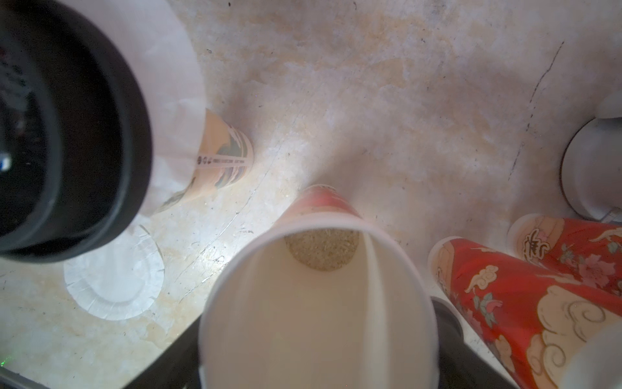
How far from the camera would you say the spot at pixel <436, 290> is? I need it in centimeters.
I'd say 26.2 centimeters.
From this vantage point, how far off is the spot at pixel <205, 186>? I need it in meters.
Roughly 0.148 meters.
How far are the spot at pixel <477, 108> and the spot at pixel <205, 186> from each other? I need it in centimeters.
Close to 28.4 centimeters.
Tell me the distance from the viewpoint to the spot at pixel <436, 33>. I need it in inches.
9.2 inches.
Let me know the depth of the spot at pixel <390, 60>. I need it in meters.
I'd say 0.237 meters.
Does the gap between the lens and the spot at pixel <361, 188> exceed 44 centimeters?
No
